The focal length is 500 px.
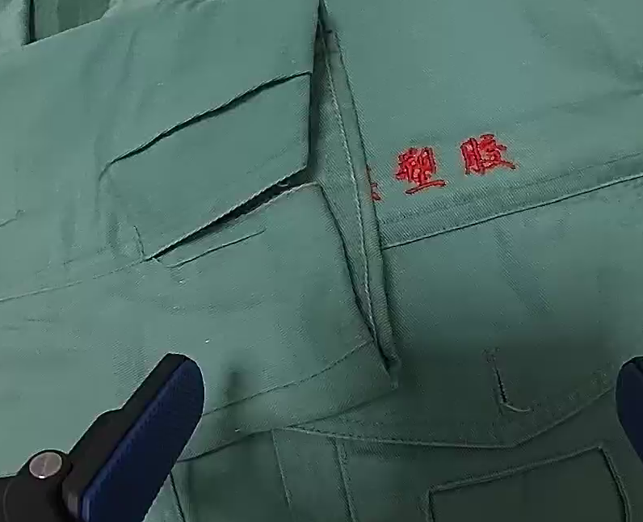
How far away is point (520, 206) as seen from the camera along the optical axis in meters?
0.136

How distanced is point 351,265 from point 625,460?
0.337 feet

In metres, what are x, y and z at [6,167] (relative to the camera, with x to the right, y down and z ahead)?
(-0.130, -0.033, 0.169)

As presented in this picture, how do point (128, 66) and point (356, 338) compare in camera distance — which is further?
point (128, 66)

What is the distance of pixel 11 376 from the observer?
0.515 feet

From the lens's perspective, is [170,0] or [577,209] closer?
[577,209]

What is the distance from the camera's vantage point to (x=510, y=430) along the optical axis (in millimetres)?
129

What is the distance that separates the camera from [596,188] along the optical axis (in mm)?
134

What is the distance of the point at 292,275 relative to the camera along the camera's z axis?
14.3 centimetres

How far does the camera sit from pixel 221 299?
146 millimetres

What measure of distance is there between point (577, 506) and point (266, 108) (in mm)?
156

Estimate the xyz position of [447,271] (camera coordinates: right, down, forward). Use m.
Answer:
(0.035, 0.003, 0.135)

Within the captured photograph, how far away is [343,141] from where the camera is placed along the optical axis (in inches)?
5.88

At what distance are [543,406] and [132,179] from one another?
5.79 inches

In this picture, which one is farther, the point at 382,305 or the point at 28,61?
the point at 28,61

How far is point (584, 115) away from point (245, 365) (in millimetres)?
133

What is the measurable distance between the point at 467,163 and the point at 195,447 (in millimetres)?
121

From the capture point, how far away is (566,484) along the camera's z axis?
0.123 meters

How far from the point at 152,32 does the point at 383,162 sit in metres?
0.106

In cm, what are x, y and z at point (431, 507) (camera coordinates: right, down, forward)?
(2.9, 7.3, 12.9)

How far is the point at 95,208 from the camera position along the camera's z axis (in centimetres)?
15.8
